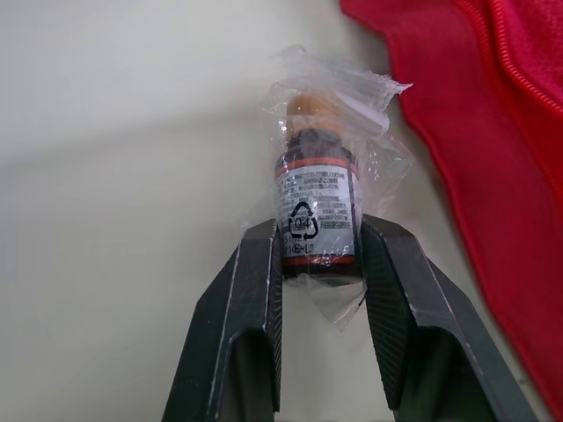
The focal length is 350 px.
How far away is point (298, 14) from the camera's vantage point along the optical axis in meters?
0.155

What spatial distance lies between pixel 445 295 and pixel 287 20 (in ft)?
0.452

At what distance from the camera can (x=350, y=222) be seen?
0.291ft

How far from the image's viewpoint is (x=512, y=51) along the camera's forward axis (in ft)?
0.409

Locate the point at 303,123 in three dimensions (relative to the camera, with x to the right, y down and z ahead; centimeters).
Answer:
(0.5, -2.6, 10.0)

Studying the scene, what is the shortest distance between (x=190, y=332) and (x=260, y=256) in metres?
0.021

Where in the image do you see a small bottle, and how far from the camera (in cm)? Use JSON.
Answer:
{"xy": [315, 198], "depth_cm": 8.9}

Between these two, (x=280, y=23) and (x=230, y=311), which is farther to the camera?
(x=280, y=23)

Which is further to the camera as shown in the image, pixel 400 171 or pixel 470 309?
pixel 400 171

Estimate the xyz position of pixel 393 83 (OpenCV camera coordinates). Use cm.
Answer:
(3.7, -4.4, 11.6)

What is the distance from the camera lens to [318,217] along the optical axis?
0.087m

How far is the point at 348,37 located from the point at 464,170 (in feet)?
0.248

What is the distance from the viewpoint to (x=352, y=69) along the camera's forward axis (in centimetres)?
11.8

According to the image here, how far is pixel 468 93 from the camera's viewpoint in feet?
0.436

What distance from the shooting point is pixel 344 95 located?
0.362 ft

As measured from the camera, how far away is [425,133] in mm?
136

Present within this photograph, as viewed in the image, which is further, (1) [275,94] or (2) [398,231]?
(1) [275,94]
